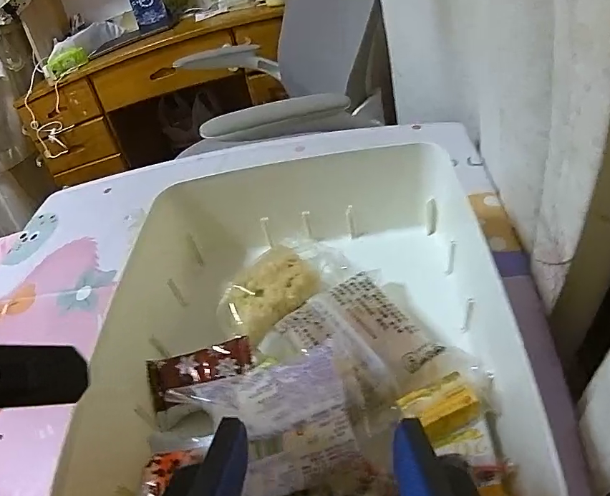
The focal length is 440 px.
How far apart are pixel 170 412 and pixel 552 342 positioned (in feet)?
0.94

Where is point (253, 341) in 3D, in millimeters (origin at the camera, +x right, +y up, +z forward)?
(-37, -67, 310)

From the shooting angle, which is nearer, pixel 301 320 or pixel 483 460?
pixel 483 460

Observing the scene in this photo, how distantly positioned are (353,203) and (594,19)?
25.8 centimetres

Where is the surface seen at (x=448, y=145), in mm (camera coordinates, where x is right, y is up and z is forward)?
(174, 130, 510)

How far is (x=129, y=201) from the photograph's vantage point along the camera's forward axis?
57.0 cm

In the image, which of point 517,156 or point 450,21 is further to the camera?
point 450,21

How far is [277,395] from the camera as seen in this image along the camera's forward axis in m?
0.20

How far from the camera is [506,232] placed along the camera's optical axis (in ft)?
1.24

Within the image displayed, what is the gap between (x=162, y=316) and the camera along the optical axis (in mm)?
335

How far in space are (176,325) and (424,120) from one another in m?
0.47

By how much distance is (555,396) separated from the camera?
0.25 metres

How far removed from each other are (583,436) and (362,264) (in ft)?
0.75

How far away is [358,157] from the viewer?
35.6cm

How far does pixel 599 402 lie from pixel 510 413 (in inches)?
2.53

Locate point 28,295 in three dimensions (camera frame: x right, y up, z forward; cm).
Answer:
(-34.6, -4.6, 46.6)

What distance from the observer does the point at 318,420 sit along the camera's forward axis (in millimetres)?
201

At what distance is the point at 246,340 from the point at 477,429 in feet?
0.56

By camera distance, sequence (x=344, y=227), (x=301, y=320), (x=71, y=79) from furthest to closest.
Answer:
1. (x=71, y=79)
2. (x=344, y=227)
3. (x=301, y=320)

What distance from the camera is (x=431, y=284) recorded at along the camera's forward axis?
34.3cm

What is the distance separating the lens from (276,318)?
324 mm

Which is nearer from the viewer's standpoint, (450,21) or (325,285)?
(325,285)

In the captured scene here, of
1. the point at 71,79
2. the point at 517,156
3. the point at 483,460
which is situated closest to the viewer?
the point at 483,460
